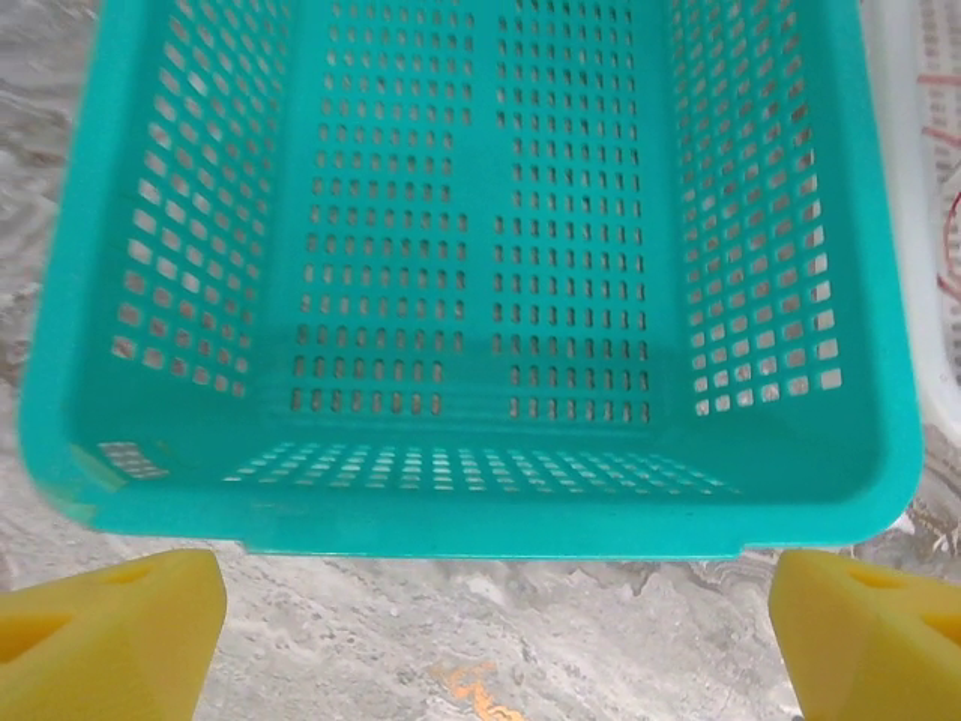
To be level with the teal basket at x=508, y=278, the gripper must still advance twenty-one centimetres.
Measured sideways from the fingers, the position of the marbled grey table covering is seven centimetres to the left.
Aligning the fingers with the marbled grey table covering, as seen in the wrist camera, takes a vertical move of fourteen centimetres down.
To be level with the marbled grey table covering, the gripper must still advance ten centimetres.
